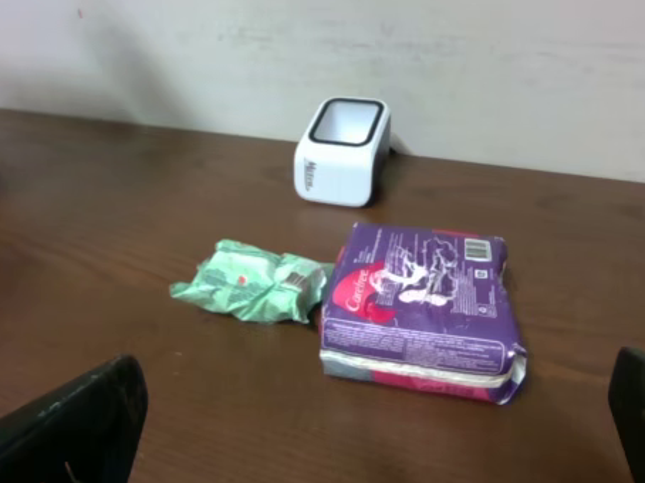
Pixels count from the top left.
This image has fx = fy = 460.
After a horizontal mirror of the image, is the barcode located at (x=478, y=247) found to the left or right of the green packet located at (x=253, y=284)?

Left

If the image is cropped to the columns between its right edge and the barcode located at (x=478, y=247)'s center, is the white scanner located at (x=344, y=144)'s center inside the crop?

No

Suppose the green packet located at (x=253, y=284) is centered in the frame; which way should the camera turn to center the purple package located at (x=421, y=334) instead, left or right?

Right

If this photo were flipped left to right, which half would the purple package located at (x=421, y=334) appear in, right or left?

Left

